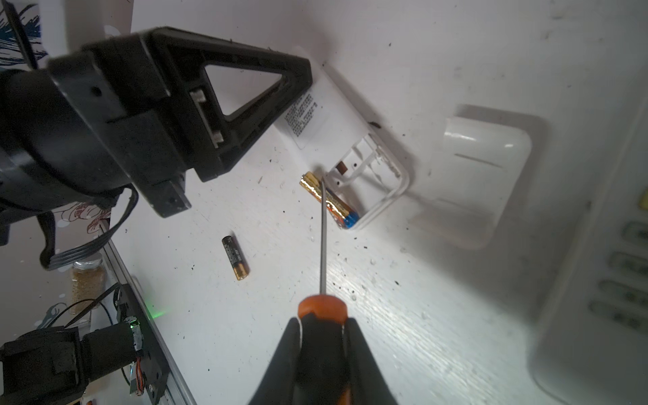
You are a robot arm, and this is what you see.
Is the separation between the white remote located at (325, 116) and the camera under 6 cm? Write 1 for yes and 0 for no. 0
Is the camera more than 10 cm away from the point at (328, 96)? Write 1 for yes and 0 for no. 1
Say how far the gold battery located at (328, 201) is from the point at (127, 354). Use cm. about 41.9 cm
